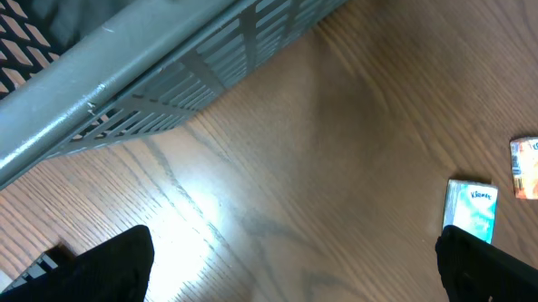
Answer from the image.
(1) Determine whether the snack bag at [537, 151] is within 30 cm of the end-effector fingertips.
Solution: no
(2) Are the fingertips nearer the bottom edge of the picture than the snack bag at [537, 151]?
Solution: Yes.
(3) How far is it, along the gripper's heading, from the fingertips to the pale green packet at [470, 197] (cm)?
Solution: About 20.9 cm along the axis.
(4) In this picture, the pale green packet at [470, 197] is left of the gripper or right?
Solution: Right, I think.
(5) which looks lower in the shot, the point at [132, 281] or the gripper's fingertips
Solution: The point at [132, 281] is lower in the shot.
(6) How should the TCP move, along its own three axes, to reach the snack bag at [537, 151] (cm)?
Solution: In the gripper's own frame, the offset from the fingertips to the snack bag at [537, 151] is 29.8 cm right, 9.7 cm down and 24.2 cm forward.
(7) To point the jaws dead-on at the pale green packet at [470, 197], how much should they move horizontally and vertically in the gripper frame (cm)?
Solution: Move the gripper 21.0 cm right and 14.0 cm down.
